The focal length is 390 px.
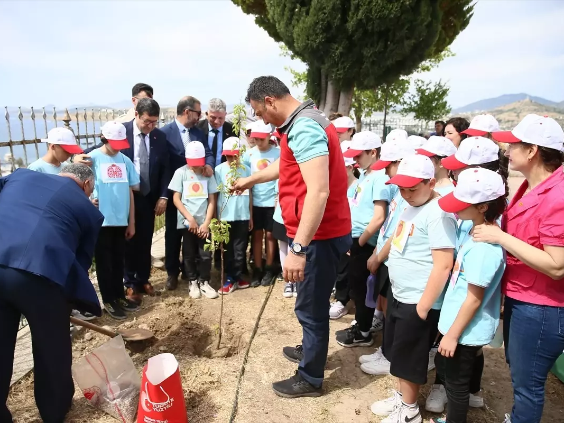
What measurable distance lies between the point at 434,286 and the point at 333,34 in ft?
35.8

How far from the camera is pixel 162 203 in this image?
180 inches

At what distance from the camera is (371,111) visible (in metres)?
24.6

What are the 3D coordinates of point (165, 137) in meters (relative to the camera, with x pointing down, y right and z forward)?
(-0.87, -1.38, 4.62)

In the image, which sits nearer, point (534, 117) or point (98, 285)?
point (534, 117)

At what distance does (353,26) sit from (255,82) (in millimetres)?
9831

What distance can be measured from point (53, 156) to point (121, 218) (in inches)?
34.7

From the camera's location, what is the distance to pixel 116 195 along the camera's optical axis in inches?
156

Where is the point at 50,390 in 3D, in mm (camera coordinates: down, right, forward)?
(1144, -1480, 2469)

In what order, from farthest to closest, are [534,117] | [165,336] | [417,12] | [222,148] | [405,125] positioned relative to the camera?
[405,125], [417,12], [222,148], [165,336], [534,117]

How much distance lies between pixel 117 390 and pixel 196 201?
232 centimetres

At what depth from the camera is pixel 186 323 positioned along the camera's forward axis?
13.5 feet

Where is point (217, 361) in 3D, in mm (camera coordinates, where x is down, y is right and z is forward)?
(1323, -571, 3458)

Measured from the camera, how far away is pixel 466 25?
620 inches

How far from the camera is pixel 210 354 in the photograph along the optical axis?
3658 millimetres

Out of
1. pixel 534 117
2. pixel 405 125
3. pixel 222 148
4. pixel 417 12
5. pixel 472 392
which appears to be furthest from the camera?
pixel 405 125

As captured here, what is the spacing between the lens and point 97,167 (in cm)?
391

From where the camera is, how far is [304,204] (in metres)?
2.41

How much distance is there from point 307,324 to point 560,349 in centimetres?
146

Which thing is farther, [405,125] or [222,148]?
[405,125]

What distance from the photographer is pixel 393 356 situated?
101 inches

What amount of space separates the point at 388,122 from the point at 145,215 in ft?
70.5

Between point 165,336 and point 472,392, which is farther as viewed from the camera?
point 165,336
